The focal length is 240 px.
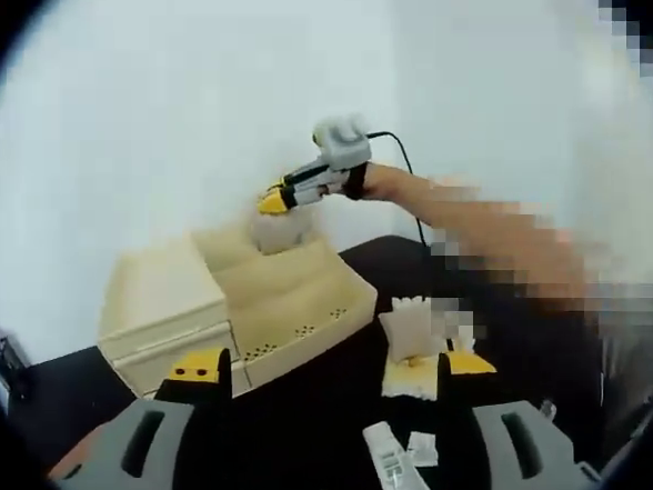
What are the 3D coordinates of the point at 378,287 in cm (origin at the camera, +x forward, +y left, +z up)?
(45.9, -10.3, -8.4)

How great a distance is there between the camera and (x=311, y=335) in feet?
0.90

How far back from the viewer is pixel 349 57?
0.43 metres

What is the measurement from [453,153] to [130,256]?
0.72 metres

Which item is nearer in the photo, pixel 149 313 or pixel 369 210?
pixel 149 313

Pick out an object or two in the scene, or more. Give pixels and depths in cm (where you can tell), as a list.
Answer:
- small sachet (422, 447)
- pale cream pouch (277, 230): 36.3 cm
- white tube (398, 469)

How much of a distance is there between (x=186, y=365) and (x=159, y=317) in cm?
10.9

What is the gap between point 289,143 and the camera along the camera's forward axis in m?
0.42

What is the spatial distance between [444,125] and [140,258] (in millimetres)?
712

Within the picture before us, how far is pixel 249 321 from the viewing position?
11.55 inches

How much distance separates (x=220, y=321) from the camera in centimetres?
18.8

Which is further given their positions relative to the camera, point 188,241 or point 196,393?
point 188,241

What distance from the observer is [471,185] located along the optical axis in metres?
0.51

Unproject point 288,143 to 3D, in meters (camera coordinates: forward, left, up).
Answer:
(0.421, 0.074, 0.194)

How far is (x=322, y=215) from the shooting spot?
1.773ft

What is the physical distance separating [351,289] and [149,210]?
0.35m

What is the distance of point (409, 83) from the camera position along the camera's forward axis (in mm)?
531

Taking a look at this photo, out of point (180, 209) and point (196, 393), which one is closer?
point (196, 393)
